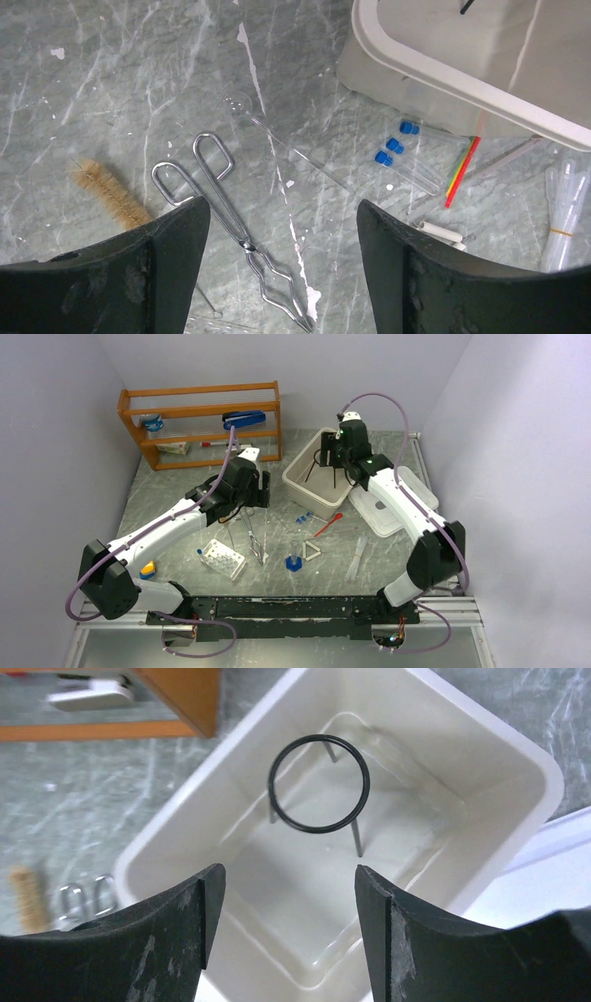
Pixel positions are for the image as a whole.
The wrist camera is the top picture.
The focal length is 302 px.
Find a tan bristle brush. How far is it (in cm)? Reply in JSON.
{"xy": [104, 191], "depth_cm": 27.7}
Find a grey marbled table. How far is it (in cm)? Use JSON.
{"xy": [104, 83], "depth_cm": 29.5}
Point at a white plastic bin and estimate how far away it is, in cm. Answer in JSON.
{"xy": [446, 77], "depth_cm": 18.9}
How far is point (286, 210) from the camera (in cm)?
32.1
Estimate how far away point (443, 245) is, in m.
0.088
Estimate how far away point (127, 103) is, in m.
0.298
